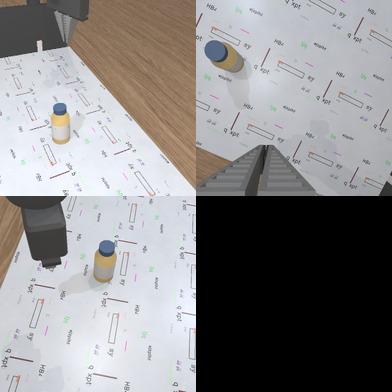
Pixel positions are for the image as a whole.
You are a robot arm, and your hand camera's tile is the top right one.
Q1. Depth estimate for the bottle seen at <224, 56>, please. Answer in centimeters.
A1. 20.3

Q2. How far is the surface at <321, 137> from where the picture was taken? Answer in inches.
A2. 13.3

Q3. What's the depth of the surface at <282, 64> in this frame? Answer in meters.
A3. 0.313

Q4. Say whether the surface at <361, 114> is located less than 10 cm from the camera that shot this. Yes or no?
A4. No.

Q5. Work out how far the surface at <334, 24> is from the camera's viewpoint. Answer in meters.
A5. 0.324

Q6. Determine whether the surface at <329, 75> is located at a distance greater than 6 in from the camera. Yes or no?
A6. Yes.

